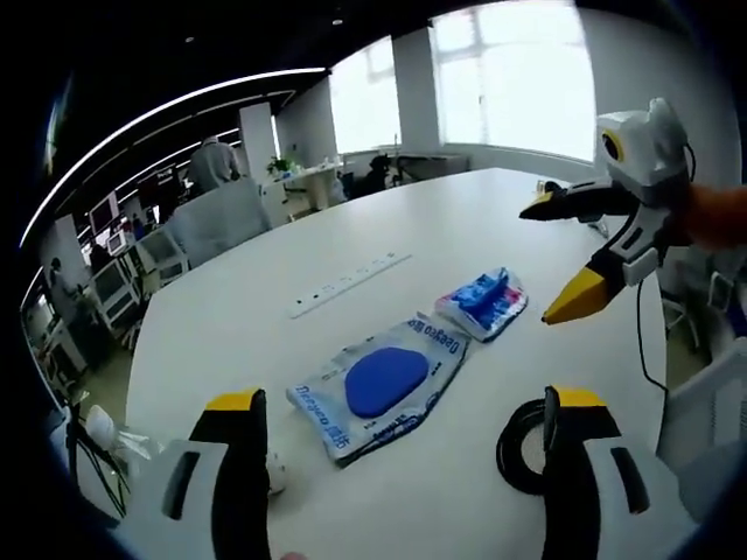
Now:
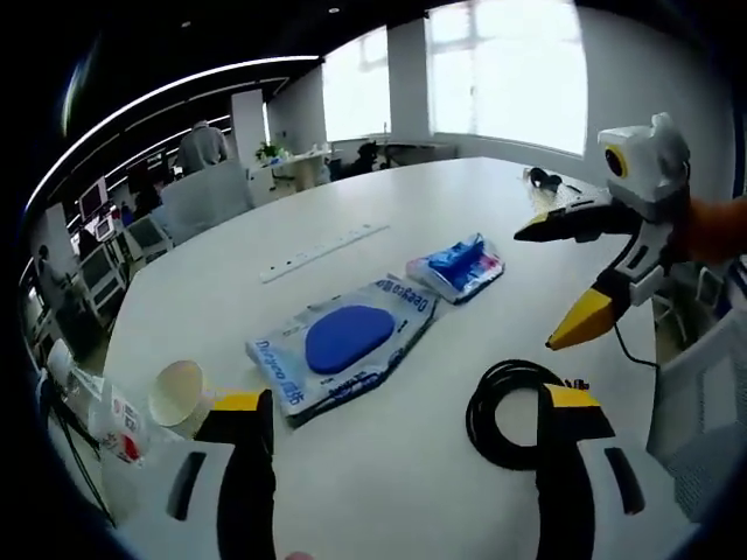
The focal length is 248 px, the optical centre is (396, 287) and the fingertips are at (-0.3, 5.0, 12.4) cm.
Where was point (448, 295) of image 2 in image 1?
[477, 334]
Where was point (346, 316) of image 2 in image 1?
[381, 359]
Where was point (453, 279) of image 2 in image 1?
[480, 317]
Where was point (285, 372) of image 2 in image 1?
[328, 417]
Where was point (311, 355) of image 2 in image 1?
[351, 399]
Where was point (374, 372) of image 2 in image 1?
[413, 415]
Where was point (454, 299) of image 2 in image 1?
[483, 338]
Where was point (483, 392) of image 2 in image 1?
[512, 427]
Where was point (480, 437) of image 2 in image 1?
[507, 467]
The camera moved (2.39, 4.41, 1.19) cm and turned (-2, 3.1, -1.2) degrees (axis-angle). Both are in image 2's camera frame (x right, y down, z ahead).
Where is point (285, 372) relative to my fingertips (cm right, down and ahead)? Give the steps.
Match in image 1: (328, 417)
Lens distortion: too large to triangulate
Depth ≈ 22.3 cm
Right of the camera ≈ -11.3 cm
Down from the camera ≈ 8.7 cm
Offset = (right, down, depth) - fingertips = (-11.3, 8.7, 22.3) - (-0.3, 5.0, 12.4) = (-11.0, 3.7, 9.9) cm
Is that point where the fingertips would close? no
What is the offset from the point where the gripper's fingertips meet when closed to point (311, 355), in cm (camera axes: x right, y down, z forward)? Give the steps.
Match in image 1: (351, 399)
Lens distortion: too large to triangulate
Depth ≈ 24.1 cm
Right of the camera ≈ -8.9 cm
Down from the camera ≈ 7.1 cm
Offset = (right, down, depth) - fingertips = (-8.9, 7.1, 24.1) - (-0.3, 5.0, 12.4) = (-8.6, 2.1, 11.7) cm
Is that point where the fingertips would close? no
